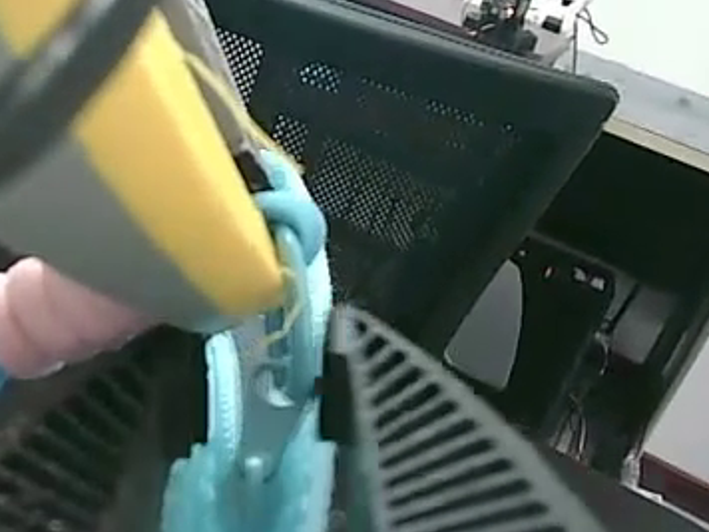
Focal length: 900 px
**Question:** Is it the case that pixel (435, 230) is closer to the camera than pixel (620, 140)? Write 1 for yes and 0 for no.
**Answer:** 1

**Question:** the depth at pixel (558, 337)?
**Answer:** 1.61m

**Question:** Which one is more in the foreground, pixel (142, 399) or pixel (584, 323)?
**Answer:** pixel (142, 399)

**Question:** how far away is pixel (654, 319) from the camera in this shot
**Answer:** 1.68m

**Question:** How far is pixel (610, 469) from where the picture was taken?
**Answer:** 1.60m

